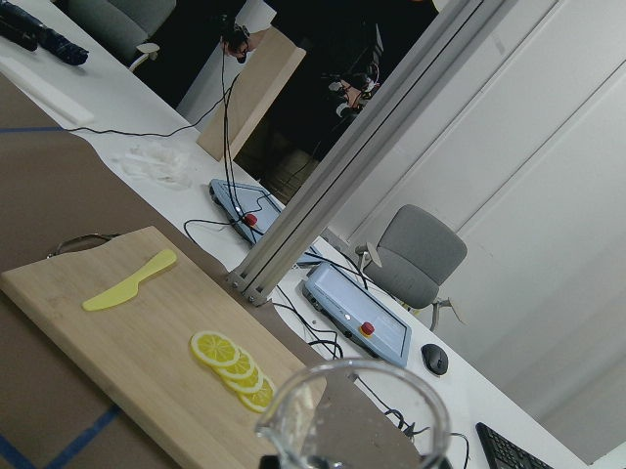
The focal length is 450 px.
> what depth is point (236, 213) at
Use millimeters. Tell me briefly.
The camera sees point (236, 213) at a depth of 1073 millimeters.
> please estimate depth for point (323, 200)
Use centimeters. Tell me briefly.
Along the camera's viewing axis, point (323, 200) is 62 centimeters out.
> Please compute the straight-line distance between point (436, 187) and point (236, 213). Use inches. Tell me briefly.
The Euclidean distance from point (436, 187) to point (236, 213) measures 65 inches.
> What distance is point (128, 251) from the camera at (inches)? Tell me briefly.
The range from the camera to point (128, 251) is 23 inches.
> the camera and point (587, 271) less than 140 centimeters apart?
No
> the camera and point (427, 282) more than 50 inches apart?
Yes
